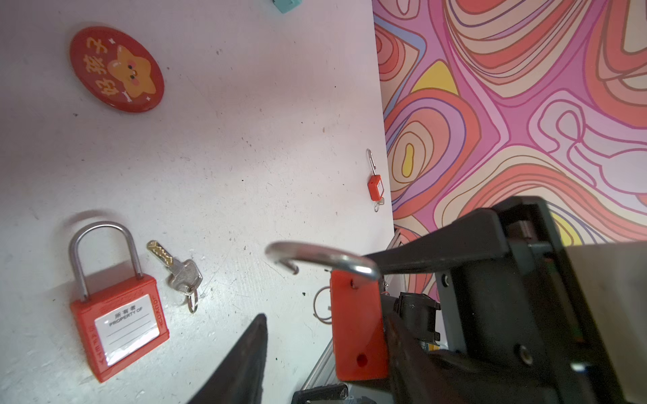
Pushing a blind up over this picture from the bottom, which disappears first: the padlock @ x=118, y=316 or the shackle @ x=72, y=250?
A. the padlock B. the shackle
A

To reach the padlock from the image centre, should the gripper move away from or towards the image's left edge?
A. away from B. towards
B

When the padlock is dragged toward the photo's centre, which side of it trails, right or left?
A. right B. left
B

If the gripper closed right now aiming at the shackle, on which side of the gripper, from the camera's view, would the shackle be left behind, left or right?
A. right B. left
B

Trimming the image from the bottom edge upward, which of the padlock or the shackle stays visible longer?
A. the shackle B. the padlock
A

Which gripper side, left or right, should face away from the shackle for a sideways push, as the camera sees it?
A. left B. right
B

